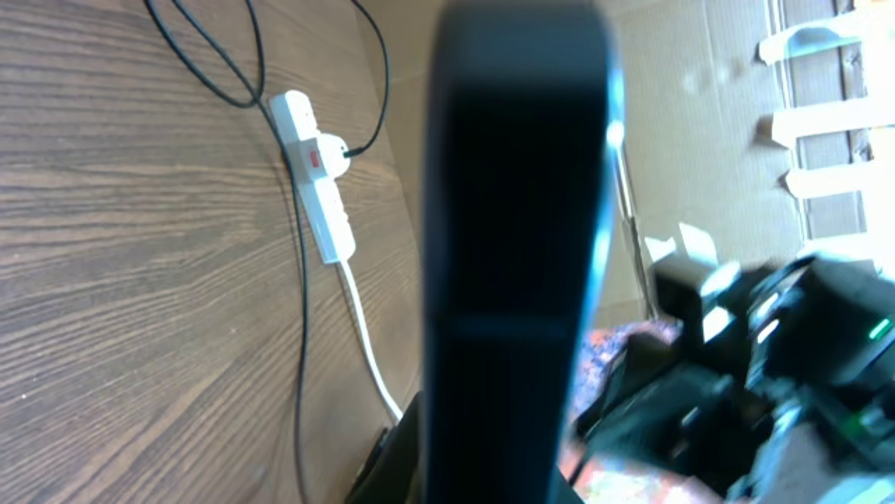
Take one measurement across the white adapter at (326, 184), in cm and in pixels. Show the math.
True size: about 20.6 cm
Edge pixels: (297, 91), (349, 257)
Apparent size = sqrt((349 - 297)^2 + (257 - 91)^2) = 174 px
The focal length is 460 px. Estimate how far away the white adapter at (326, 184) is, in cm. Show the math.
Distance from the camera = focal length * true size / apparent size = 460 * 20.6 / 174 = 54.5 cm
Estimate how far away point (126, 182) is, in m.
0.310
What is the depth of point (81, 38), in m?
0.301
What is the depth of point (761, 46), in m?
0.800
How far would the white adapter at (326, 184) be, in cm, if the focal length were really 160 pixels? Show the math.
Distance from the camera = focal length * true size / apparent size = 160 * 20.6 / 174 = 18.9 cm
